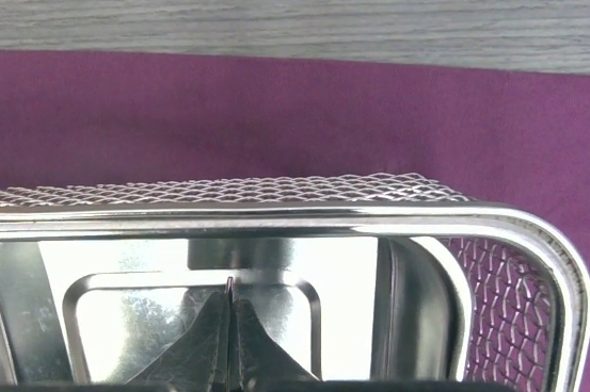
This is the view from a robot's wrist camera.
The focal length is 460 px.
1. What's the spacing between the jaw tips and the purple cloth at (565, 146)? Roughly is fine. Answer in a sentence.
The separation between the fingertips and the purple cloth at (565, 146) measures 0.12 m.
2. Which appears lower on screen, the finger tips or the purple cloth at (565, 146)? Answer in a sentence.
In the photo, the finger tips appear lower than the purple cloth at (565, 146).
